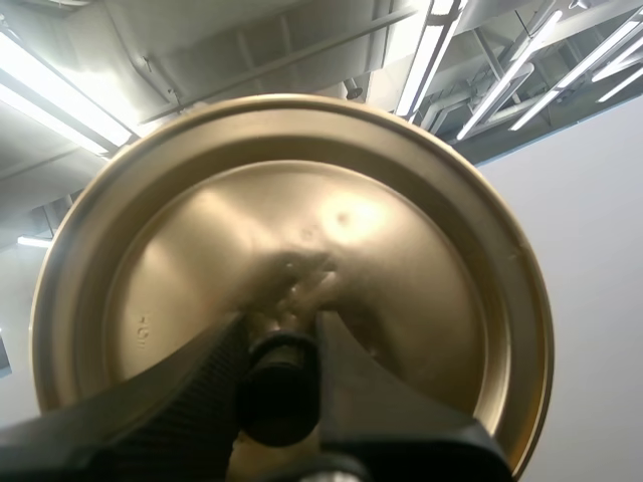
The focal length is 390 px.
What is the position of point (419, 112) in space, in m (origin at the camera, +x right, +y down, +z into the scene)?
(1.039, -1.455, 4.461)

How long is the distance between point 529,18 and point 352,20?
8.065 feet

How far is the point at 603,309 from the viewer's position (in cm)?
53.9

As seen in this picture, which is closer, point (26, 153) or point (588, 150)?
point (588, 150)

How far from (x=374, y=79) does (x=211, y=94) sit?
1.879 m

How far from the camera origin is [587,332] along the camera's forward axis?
0.536 metres

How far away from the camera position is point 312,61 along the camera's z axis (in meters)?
2.224

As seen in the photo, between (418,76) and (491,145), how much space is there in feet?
9.543

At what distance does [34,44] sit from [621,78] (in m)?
6.287

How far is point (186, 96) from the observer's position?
6.856ft

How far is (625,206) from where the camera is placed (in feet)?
1.817

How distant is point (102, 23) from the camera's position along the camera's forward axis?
5.046ft

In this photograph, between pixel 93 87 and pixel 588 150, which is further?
pixel 93 87

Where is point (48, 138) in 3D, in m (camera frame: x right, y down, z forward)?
(-1.528, -0.557, 2.111)

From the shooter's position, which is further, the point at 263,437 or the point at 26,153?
the point at 26,153

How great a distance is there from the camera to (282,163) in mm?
146

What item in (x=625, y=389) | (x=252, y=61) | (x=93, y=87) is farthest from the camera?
(x=252, y=61)

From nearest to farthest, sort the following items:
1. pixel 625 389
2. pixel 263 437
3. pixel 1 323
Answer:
pixel 263 437 → pixel 625 389 → pixel 1 323

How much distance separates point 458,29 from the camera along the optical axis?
248.7cm

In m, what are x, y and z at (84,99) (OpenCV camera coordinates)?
(-0.922, -0.531, 1.463)

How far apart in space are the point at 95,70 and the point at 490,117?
444.3cm

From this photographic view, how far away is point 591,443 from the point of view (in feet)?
1.709

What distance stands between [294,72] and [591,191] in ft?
6.630
